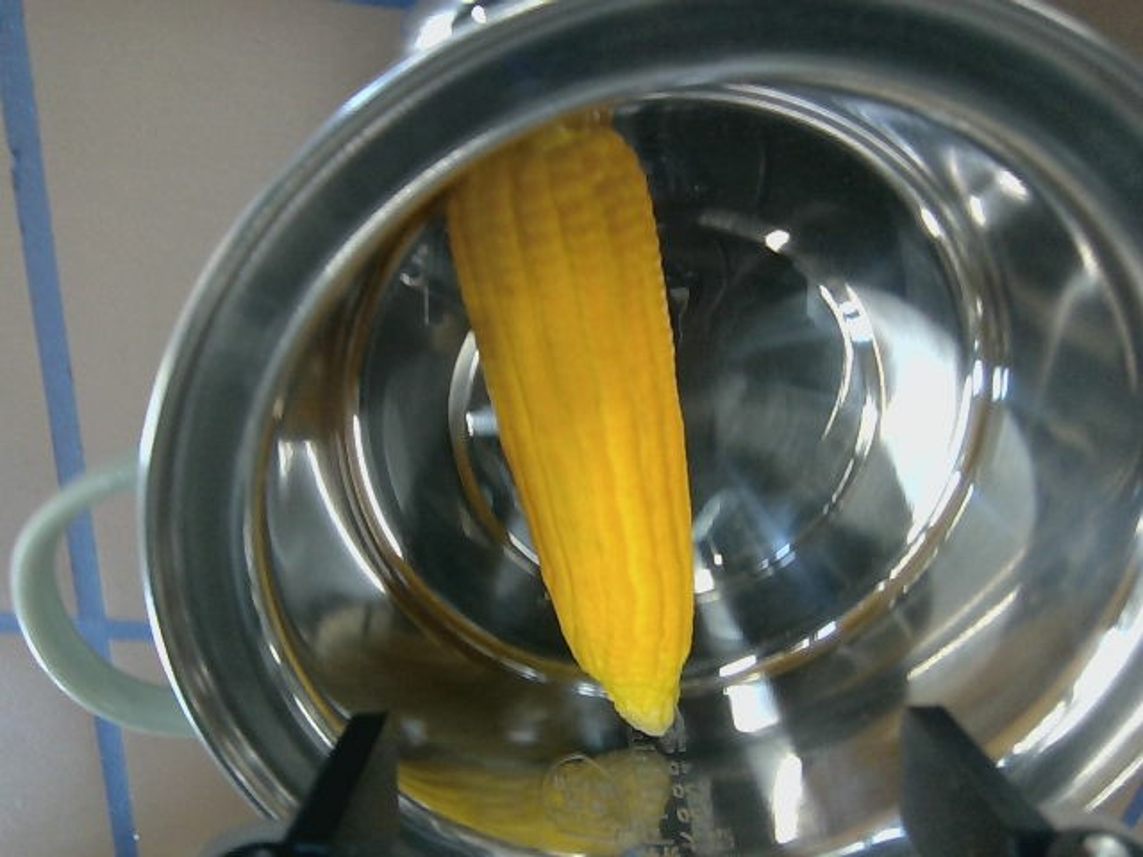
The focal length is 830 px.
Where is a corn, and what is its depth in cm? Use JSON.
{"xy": [554, 240], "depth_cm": 18.3}
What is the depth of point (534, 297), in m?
0.19
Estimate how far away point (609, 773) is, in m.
0.25
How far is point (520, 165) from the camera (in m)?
0.18
